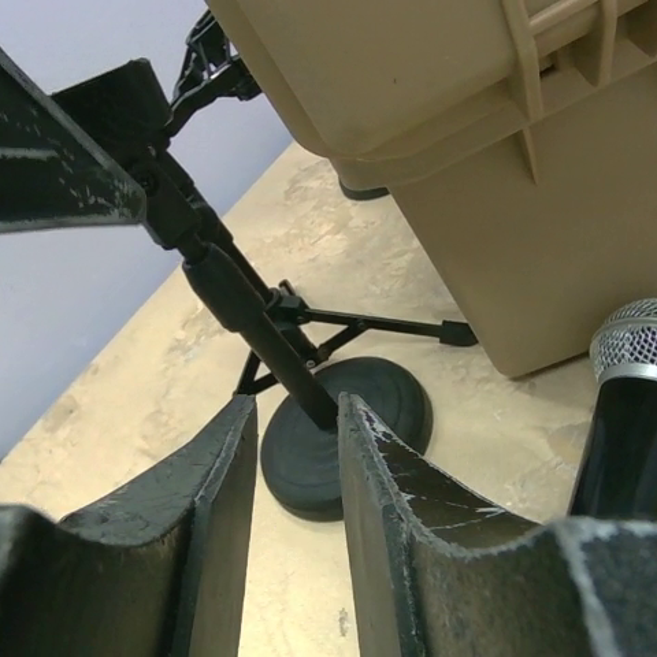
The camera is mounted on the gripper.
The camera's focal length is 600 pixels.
If the arm reached for the image centre instead of the microphone at pixel (656, 349), which way would it be off from the microphone at pixel (656, 349), right or left? Answer: left
In a left-right flipped copy of this image, is the gripper to the left or right of the microphone at pixel (656, 349)? Answer: right
